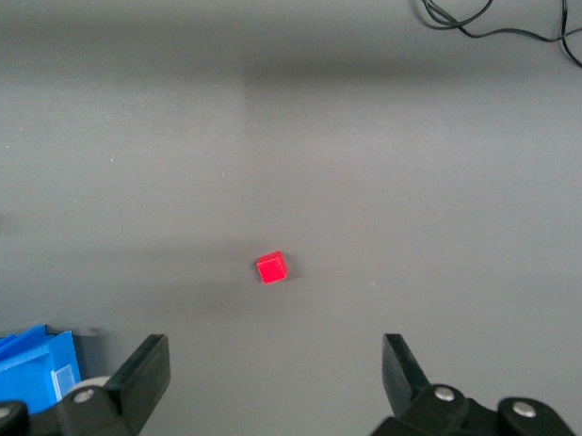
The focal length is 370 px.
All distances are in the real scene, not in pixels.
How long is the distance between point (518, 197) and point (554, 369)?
12.01 inches

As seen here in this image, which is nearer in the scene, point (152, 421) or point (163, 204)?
point (163, 204)

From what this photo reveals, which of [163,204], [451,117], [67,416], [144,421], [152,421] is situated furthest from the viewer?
[152,421]

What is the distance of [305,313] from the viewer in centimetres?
60.3

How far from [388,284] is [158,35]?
20.70 inches

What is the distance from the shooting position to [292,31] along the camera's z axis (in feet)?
1.759

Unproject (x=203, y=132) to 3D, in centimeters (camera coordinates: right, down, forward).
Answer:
(-13.4, -13.2, 56.3)

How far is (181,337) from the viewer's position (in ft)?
2.030

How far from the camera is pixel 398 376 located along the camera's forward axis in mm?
124

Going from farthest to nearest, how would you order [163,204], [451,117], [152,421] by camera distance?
[152,421]
[163,204]
[451,117]

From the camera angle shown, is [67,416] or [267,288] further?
[267,288]

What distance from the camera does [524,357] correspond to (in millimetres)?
604

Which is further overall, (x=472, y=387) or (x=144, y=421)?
(x=472, y=387)

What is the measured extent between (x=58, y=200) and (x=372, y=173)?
1.660 feet

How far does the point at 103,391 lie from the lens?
109 mm

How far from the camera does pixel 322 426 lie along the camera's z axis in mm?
638

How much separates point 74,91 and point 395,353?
62.0 centimetres

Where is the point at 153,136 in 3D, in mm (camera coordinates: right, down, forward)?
(-215, -127, 567)

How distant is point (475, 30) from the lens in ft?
1.734

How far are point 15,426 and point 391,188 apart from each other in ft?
1.750

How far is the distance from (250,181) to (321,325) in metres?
0.264

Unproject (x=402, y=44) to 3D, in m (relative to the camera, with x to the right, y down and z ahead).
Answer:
(0.165, -0.256, 0.535)

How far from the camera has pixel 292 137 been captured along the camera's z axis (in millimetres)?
559
